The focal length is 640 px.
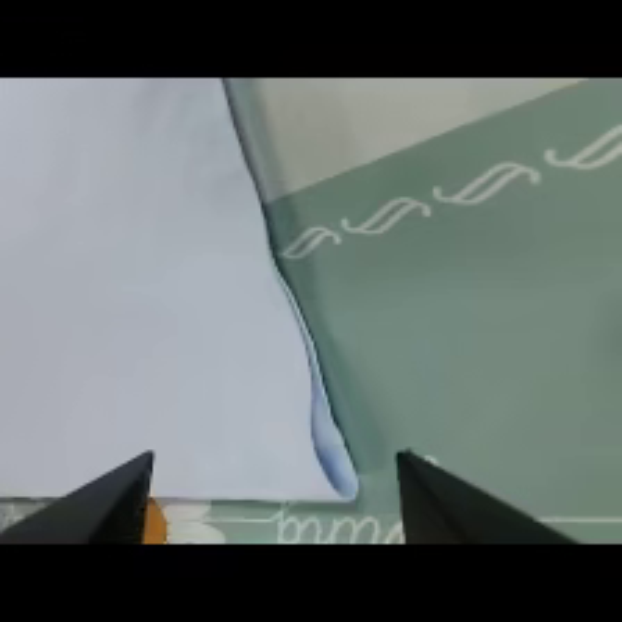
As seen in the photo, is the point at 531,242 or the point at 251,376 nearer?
the point at 531,242

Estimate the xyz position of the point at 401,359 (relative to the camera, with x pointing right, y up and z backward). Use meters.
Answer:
(0.053, -0.006, -0.256)

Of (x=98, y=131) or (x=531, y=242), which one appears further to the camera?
(x=98, y=131)

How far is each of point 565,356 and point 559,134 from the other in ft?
0.243

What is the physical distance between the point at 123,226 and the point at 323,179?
0.113 m

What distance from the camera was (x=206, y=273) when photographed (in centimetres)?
29.3

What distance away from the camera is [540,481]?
0.788 ft

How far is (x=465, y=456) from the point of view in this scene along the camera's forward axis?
0.254 m

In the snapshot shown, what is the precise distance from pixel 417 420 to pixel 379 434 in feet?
0.065

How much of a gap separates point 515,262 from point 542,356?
0.116 ft

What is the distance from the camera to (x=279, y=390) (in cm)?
29.0

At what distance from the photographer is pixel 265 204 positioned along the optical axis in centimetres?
26.8

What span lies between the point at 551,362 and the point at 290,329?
10.5 cm

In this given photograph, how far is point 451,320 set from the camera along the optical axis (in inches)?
9.43

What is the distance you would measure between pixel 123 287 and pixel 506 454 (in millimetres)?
199

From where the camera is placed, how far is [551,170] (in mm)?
205

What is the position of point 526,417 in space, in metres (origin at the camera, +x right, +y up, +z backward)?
(0.095, -0.027, -0.236)

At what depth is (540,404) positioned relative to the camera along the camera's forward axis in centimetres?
23.1

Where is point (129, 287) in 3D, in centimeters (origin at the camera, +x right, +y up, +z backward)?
(-7.2, 3.0, -32.5)

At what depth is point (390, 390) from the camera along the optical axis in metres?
0.263
